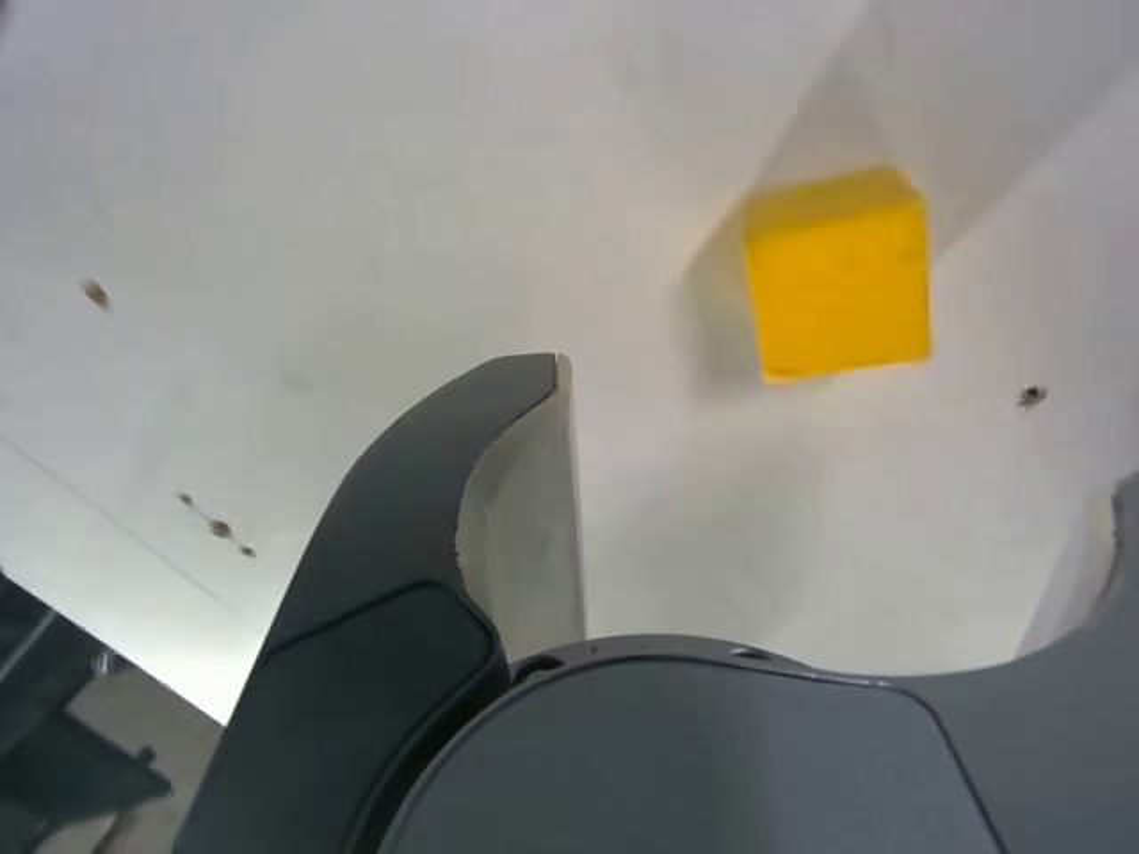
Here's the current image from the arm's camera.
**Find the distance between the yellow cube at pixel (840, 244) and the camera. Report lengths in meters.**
The camera is 0.159 m from the yellow cube at pixel (840, 244).

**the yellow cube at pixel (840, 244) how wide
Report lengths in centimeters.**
Maybe 3.9 cm.

